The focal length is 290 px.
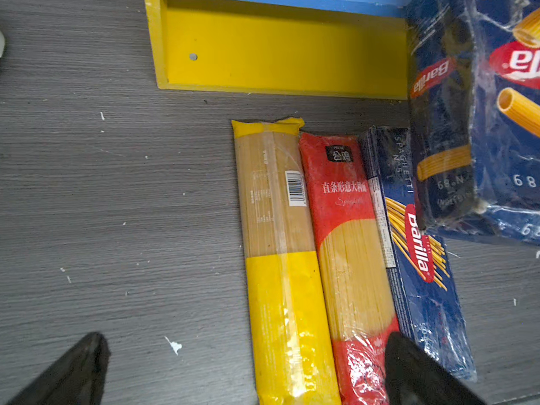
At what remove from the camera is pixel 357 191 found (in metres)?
0.345

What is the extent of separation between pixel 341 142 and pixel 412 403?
0.298 m

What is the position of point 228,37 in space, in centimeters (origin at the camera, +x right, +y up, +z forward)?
(-5.5, 20.1, 35.8)

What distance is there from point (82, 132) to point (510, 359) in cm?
56.3

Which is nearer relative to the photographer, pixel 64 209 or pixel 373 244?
pixel 64 209

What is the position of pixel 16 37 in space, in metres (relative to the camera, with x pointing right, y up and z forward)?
(-0.293, 0.178, 0.294)

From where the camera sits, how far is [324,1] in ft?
0.798

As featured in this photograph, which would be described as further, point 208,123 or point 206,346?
point 208,123

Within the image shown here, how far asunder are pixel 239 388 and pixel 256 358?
0.108ft

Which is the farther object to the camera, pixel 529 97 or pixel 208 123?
pixel 208 123

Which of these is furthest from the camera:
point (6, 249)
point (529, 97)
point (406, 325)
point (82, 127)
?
point (406, 325)

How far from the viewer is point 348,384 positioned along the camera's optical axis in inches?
11.80

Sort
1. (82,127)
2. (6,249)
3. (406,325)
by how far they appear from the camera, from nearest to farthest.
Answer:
(6,249), (82,127), (406,325)

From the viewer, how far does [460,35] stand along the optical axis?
0.201 m

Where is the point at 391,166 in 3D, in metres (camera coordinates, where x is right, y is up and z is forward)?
(0.145, 0.042, 0.362)

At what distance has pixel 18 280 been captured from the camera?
25.6cm

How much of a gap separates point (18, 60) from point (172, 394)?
0.375 meters

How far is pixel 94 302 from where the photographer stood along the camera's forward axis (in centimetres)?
27.1

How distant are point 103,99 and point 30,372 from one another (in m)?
0.264

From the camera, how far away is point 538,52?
0.649 ft

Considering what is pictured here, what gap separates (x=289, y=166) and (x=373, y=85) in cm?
18.4

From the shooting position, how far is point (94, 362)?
0.090 metres

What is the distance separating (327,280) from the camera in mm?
317
